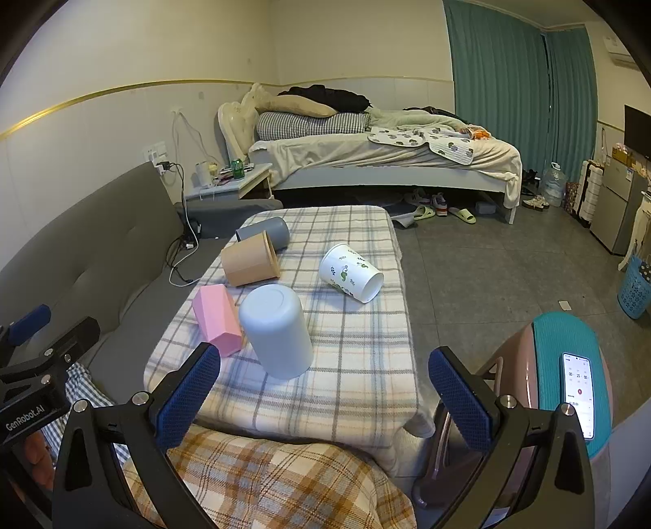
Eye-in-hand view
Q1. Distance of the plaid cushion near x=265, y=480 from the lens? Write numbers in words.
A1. Seventeen centimetres

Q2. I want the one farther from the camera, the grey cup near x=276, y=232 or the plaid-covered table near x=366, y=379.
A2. The grey cup

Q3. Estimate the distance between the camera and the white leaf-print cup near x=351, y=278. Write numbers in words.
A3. Thirty-six centimetres

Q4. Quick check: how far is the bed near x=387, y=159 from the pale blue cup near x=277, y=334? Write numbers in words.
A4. One hundred fifty-three centimetres

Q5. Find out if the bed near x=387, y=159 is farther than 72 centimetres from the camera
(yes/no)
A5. Yes

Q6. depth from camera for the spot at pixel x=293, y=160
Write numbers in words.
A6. One hundred sixty centimetres

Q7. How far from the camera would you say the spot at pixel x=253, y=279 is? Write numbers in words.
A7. Forty-three centimetres

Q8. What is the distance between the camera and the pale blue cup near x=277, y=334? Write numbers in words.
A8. Twenty-five centimetres

